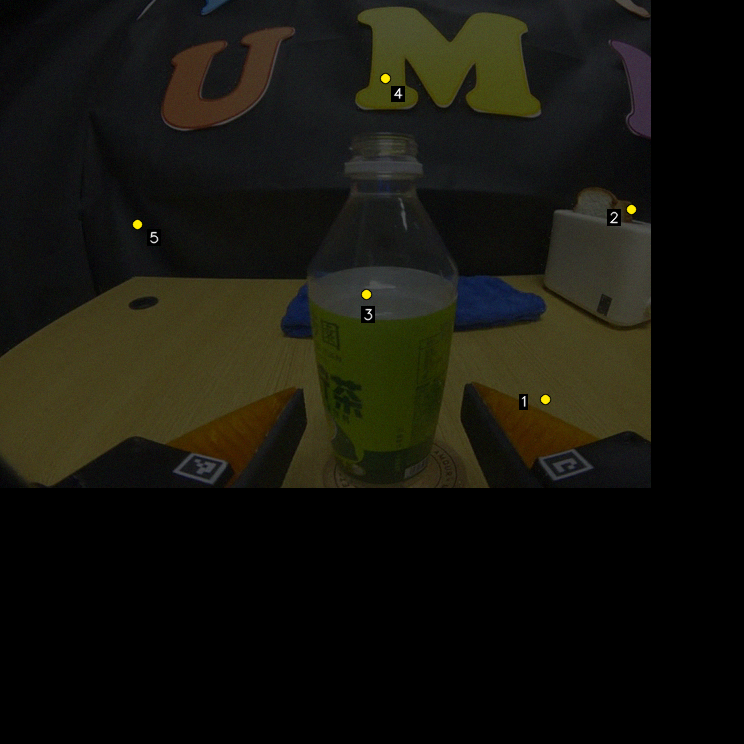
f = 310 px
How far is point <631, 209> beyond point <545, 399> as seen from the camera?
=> around 92 millimetres
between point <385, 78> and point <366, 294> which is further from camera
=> point <385, 78>
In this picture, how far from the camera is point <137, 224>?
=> around 561 millimetres
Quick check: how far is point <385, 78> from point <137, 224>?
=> around 568 millimetres
